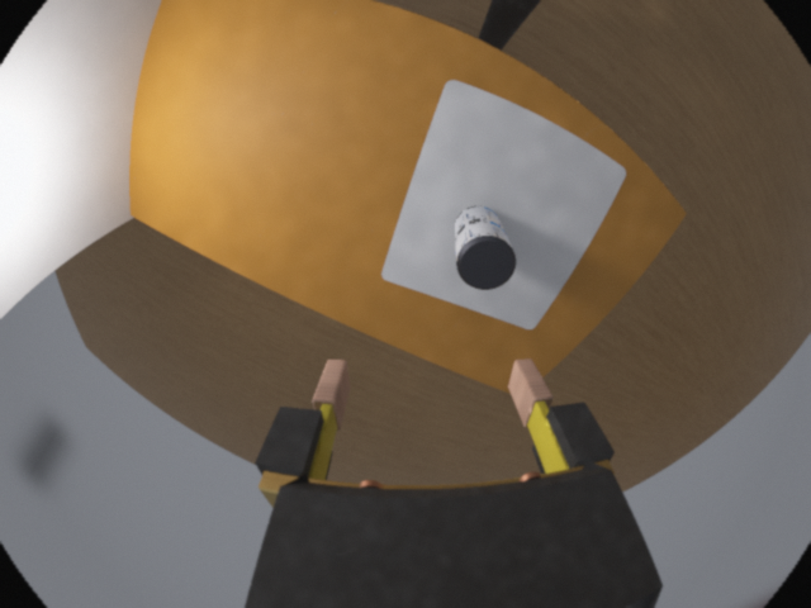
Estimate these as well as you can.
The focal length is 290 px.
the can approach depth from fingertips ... 198 mm
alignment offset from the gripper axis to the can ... Right by 68 mm, up by 1 mm
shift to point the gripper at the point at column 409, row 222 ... Left by 7 mm, up by 8 mm
